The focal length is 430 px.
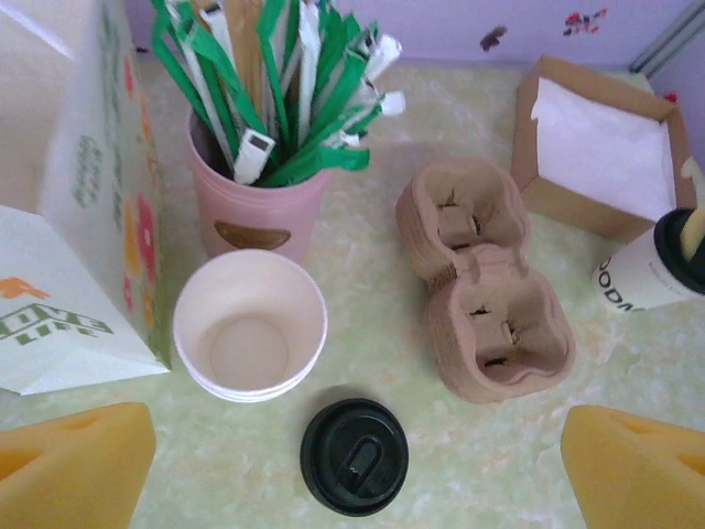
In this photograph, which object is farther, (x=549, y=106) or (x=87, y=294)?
(x=549, y=106)

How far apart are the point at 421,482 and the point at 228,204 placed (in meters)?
0.282

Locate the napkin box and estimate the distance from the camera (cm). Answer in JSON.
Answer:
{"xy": [595, 143], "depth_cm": 56.0}

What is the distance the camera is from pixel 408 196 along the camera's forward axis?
392 mm

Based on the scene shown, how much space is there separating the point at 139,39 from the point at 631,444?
1.937ft

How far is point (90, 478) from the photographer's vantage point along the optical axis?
2.91 inches

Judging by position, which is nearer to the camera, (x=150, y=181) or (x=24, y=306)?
(x=24, y=306)

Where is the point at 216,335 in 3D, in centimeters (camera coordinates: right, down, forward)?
(-10.9, 5.7, 34.5)

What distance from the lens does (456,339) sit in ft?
1.096

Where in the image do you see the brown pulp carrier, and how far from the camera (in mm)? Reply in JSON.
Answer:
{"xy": [485, 298], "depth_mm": 377}

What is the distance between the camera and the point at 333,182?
1.564 feet

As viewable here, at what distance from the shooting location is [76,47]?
0.157 metres

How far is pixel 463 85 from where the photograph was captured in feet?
1.936

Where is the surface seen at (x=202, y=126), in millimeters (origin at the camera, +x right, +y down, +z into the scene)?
(-106, -97, 304)

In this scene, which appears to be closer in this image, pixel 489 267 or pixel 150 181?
pixel 150 181

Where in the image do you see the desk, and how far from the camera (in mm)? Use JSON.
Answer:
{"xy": [364, 254], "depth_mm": 450}

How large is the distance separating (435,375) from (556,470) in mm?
144

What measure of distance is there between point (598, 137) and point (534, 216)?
157 millimetres

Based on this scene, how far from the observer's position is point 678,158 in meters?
0.568

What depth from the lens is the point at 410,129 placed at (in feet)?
1.755
